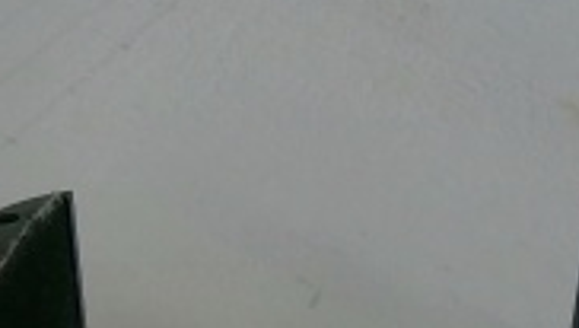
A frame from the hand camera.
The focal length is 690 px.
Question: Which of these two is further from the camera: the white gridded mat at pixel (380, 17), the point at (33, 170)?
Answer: The white gridded mat at pixel (380, 17).

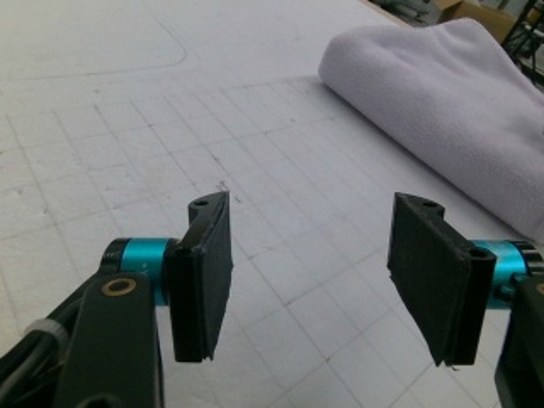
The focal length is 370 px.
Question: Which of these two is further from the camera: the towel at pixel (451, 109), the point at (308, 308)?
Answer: The towel at pixel (451, 109).

